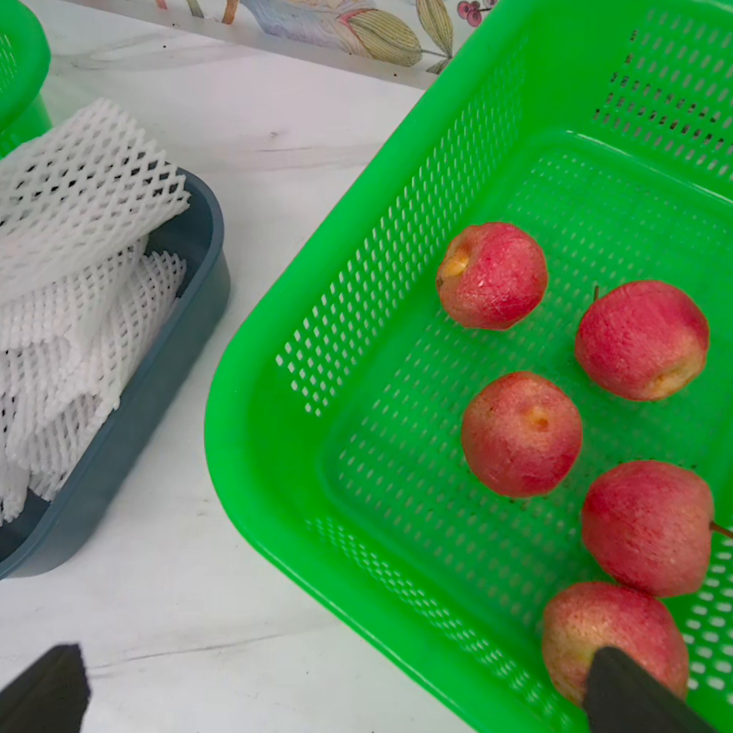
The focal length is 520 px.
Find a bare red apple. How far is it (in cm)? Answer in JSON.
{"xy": [522, 421], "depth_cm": 24.8}
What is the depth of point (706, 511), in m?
0.23
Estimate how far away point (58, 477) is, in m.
0.27
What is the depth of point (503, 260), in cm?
27.9
